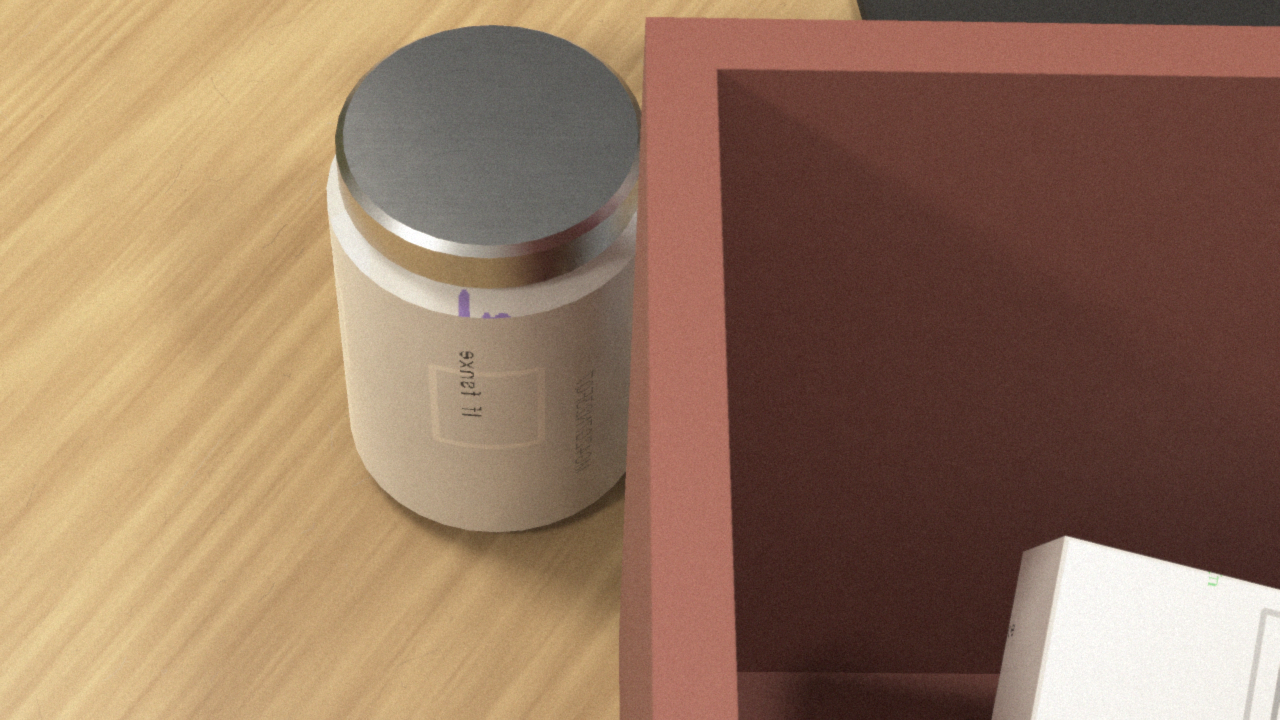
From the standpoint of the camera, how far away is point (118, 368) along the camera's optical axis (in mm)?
693

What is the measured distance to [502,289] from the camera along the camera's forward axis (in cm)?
58.6

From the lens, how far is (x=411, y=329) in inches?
23.51

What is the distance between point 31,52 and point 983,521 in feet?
1.11

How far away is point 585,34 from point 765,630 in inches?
8.92

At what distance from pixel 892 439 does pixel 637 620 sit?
0.338 feet

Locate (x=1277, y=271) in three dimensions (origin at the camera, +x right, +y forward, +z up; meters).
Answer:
(0.127, 0.513, 0.018)

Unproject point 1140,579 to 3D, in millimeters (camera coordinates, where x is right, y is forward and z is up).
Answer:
(100, 515, -44)

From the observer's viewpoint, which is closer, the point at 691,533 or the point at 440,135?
the point at 691,533

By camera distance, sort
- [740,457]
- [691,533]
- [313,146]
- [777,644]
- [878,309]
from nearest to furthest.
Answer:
[691,533], [878,309], [740,457], [777,644], [313,146]

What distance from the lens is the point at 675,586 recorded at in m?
0.40

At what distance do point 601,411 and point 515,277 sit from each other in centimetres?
6.5

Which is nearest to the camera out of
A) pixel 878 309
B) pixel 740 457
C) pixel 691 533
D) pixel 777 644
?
pixel 691 533

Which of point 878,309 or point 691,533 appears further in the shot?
point 878,309

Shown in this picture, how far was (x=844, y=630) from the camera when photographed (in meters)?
0.62

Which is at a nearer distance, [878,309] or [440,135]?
[878,309]

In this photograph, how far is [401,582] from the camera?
0.66 m

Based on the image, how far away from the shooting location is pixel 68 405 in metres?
0.69

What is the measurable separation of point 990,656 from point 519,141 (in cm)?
17.3

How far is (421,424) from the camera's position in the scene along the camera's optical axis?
627mm

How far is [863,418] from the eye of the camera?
553 mm

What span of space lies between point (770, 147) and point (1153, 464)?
0.14 m

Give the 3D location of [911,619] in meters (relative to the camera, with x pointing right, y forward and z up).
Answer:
(0.065, 0.620, -0.063)
